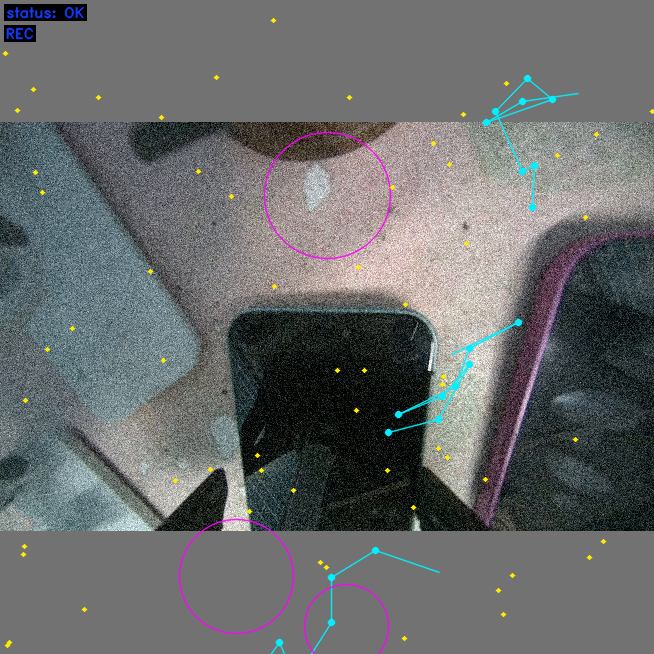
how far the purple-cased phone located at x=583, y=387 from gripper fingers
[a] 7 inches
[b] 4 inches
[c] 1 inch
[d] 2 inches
[b]
